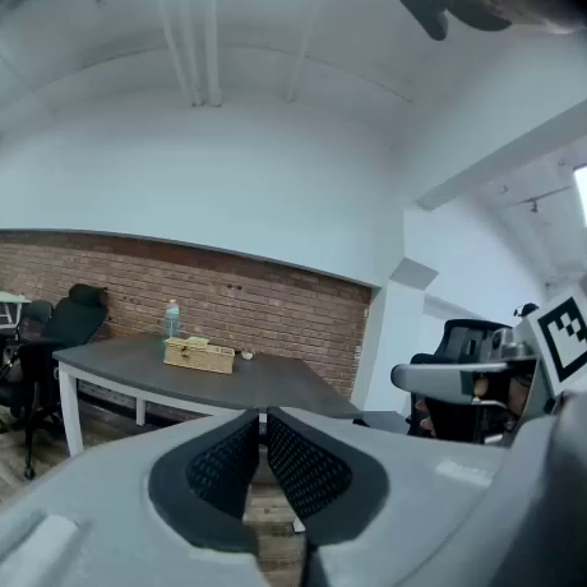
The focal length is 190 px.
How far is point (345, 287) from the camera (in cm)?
150.1
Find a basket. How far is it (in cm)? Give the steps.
Pixel: (202, 356)
Opposite edges: (165, 349), (233, 361)
Size in pixels = sqrt((233 - 165)^2 + (361 - 349)^2) = 69 px
Actual size: about 30.9 cm
Distance = focal length * actual size / size in pixels = 190 * 30.9 / 69 = 85.1 cm
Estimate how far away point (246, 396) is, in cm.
66.3
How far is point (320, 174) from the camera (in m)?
1.315
